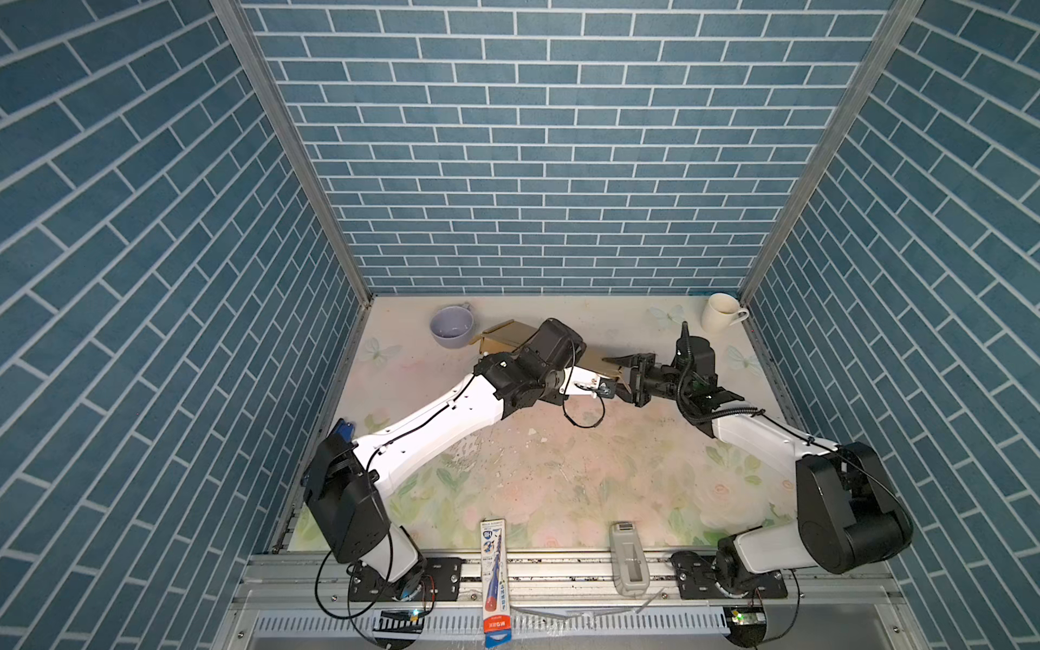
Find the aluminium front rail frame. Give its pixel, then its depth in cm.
(563, 600), 73.6 cm
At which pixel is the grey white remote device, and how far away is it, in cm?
(630, 573), 71.9 cm
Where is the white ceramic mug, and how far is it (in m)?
(721, 311), 1.092 m
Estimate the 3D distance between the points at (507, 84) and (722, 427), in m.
0.771
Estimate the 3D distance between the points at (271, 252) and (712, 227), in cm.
108.2
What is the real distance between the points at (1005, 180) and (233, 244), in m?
1.251
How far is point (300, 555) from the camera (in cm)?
79.7
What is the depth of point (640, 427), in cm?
95.9
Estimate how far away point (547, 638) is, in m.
0.695
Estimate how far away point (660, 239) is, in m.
1.116
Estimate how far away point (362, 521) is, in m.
0.427
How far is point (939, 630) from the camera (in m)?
1.301
